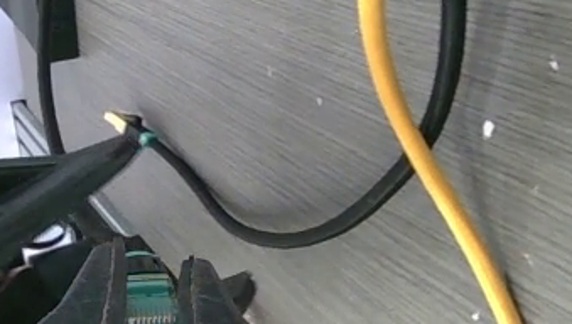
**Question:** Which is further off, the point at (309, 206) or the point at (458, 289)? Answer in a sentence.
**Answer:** It's the point at (309, 206).

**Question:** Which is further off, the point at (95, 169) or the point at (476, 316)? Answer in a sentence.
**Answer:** It's the point at (476, 316).

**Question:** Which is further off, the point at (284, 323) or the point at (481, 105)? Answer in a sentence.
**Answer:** It's the point at (284, 323).

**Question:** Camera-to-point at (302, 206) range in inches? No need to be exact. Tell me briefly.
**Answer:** 12 inches or so.

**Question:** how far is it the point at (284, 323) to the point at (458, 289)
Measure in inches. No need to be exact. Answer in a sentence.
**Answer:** They're about 5 inches apart.

